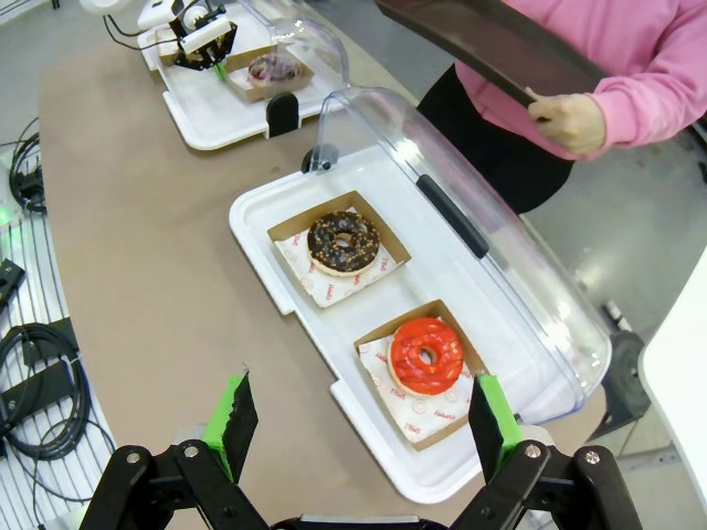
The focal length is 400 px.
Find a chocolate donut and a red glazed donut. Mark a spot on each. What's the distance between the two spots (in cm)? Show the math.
Chocolate donut: pixel (343, 237), depth: about 51.2 cm
Red glazed donut: pixel (418, 337), depth: about 45.6 cm
Difference in the image plane: about 14.9 cm
Depth difference = 51.2 - 45.6 = 5.6 cm
Straight-line distance = sqrt(difference in the image plane^2 + depth difference^2) = sqrt(14.9^2 + 5.6^2) = 15.9 cm
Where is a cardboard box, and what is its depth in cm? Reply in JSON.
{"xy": [435, 309], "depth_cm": 48.8}
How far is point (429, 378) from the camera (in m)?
0.439
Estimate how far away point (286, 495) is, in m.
0.387
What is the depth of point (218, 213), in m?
0.534
